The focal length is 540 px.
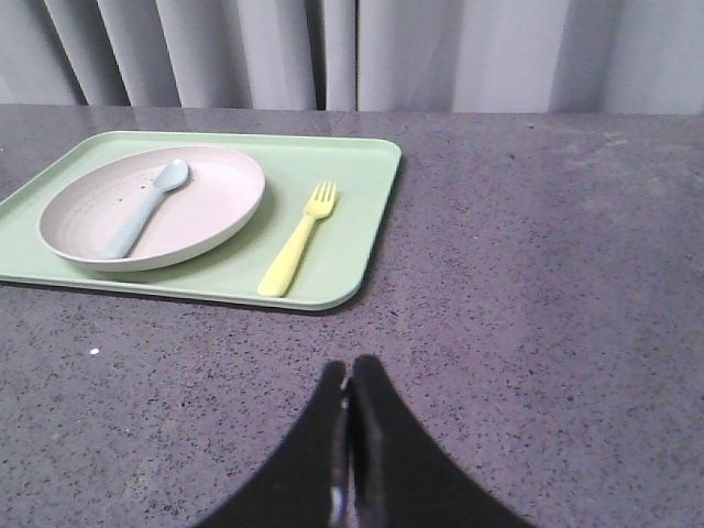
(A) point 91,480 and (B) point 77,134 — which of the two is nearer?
(A) point 91,480

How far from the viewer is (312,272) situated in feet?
1.402

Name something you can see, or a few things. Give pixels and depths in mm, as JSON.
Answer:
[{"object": "tray", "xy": [363, 220], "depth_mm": 480}, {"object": "pale blue spoon", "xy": [144, 206], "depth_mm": 503}]

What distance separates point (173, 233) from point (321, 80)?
1.073ft

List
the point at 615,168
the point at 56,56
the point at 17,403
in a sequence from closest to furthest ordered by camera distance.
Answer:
1. the point at 17,403
2. the point at 615,168
3. the point at 56,56

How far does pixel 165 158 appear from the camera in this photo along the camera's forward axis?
570mm

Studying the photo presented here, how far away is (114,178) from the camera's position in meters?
0.550

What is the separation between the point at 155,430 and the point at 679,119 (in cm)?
60.1

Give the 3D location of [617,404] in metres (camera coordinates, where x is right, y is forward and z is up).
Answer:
(0.154, 0.313, -0.088)

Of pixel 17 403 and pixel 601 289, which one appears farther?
pixel 601 289

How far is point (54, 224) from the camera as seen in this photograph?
478 mm

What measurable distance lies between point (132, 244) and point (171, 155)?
0.145 meters

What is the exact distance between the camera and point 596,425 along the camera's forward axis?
303 millimetres

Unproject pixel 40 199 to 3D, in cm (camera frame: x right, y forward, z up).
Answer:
(-31.4, 55.5, 5.2)

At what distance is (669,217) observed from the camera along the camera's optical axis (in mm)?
452

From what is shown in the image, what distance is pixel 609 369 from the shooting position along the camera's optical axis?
0.334m

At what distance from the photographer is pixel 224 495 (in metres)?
0.288

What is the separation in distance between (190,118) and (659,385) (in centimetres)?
60.1
